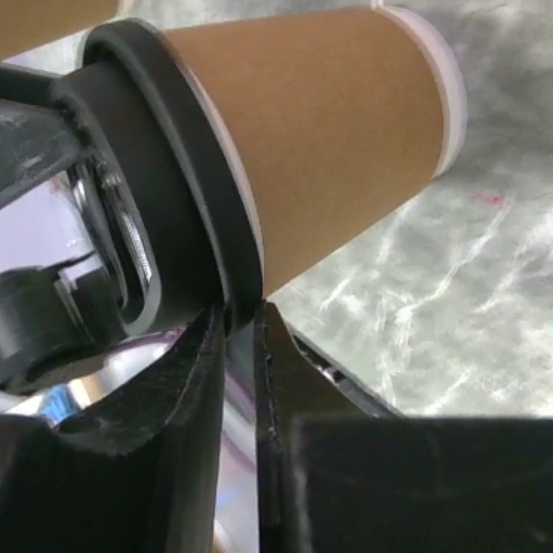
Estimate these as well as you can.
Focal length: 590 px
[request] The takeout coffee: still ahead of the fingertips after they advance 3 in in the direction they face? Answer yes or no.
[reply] No
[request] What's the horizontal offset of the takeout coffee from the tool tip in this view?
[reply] 0.8 in to the right
